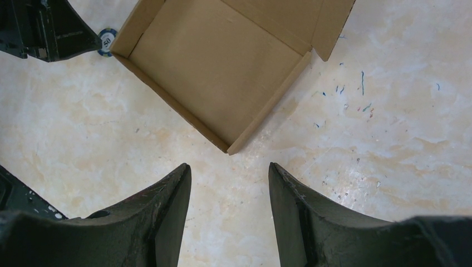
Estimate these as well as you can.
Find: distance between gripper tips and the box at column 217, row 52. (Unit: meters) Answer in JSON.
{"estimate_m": 0.184}
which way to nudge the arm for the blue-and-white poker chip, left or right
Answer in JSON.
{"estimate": "left"}
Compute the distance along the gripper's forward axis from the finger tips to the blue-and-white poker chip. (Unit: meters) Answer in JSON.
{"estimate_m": 0.240}
